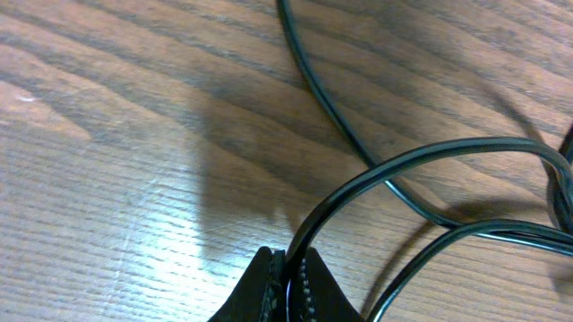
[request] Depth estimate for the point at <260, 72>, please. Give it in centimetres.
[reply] 10.8
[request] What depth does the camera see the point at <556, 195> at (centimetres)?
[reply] 12.2
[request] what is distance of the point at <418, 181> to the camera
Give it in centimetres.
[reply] 11.7
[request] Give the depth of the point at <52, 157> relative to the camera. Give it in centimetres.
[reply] 10.6
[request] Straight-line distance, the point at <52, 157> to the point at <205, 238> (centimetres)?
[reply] 6.4
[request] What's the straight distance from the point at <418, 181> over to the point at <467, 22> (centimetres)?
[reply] 6.4
